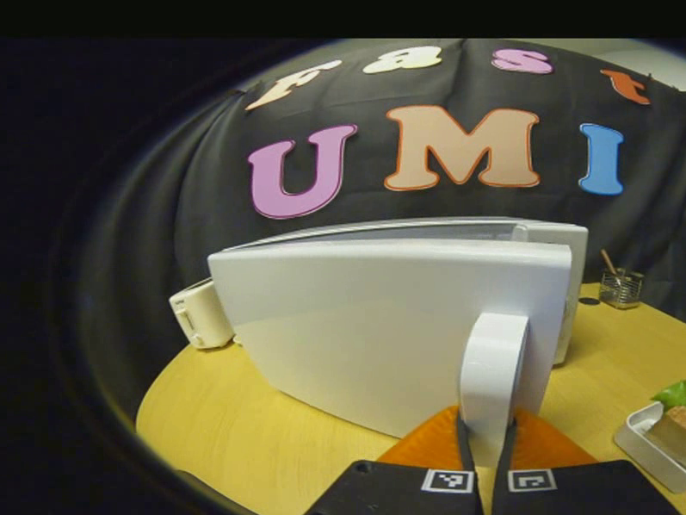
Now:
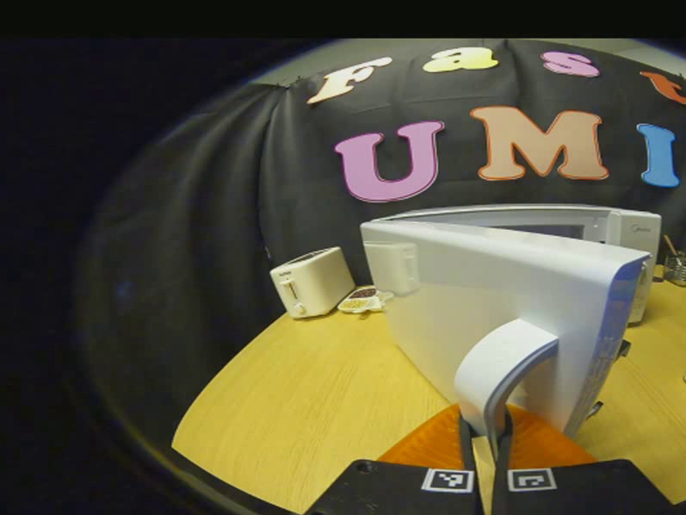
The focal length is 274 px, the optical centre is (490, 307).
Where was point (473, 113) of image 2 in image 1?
[390, 114]
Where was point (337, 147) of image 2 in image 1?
[250, 157]
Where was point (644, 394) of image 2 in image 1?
hidden
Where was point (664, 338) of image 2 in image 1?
[592, 381]
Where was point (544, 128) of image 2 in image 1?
[468, 129]
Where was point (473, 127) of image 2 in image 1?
[387, 129]
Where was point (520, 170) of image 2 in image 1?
[433, 177]
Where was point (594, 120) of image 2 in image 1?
[530, 119]
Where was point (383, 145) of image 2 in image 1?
[293, 153]
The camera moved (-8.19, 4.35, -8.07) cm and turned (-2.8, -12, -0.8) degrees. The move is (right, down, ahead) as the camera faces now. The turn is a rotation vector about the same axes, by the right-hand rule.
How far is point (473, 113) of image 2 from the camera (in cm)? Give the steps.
Match in image 1: (390, 114)
Lens distortion: too large to triangulate
Estimated depth ~ 50.7 cm
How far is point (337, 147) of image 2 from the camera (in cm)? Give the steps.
Match in image 1: (250, 157)
Lens distortion: too large to triangulate
Estimated depth ~ 51.7 cm
